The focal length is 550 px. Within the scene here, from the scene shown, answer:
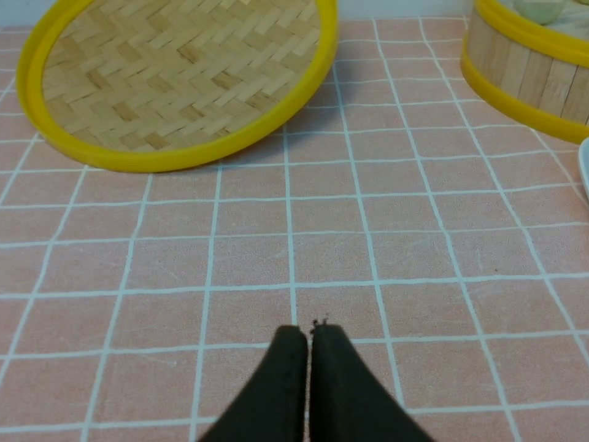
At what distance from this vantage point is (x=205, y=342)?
283mm

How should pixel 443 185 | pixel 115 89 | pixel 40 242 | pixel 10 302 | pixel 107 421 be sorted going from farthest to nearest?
1. pixel 115 89
2. pixel 443 185
3. pixel 40 242
4. pixel 10 302
5. pixel 107 421

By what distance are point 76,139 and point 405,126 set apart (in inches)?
9.74

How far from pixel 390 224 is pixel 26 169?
258mm

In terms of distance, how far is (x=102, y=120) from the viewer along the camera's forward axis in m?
0.426

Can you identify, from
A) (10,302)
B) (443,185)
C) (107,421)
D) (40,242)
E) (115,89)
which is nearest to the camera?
(107,421)

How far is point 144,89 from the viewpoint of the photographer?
17.62 inches

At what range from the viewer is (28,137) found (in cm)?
42.7

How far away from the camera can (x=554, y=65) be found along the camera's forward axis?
15.59 inches

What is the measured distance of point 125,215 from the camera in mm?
357

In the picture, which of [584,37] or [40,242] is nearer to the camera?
[40,242]

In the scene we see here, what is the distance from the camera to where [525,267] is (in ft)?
1.053

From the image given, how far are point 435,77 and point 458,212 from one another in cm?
18.3

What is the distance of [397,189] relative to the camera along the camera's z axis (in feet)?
1.233

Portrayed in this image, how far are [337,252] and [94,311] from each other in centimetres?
14.1

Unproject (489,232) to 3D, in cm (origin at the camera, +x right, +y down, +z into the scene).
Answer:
(12.1, 0.7, 34.3)

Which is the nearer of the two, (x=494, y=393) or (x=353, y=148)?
(x=494, y=393)

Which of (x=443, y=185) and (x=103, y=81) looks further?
(x=103, y=81)

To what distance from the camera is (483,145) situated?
414 millimetres

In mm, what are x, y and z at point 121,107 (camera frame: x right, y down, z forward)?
(-135, -89, 436)

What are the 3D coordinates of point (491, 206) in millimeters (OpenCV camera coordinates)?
(129, -9, 362)

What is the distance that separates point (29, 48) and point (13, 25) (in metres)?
0.163

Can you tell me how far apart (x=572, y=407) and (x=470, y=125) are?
24.0 centimetres
